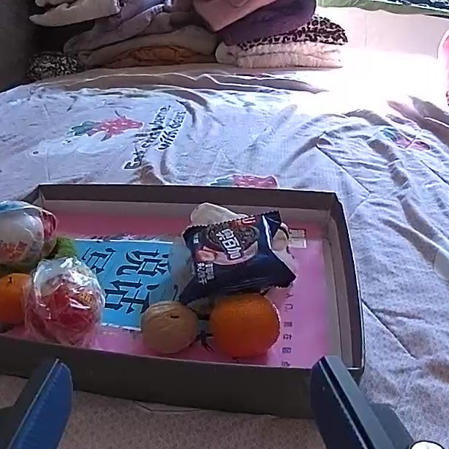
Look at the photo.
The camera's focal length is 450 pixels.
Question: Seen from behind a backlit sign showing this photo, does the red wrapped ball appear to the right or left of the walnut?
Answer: right

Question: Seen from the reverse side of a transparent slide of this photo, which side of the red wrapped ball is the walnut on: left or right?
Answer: left

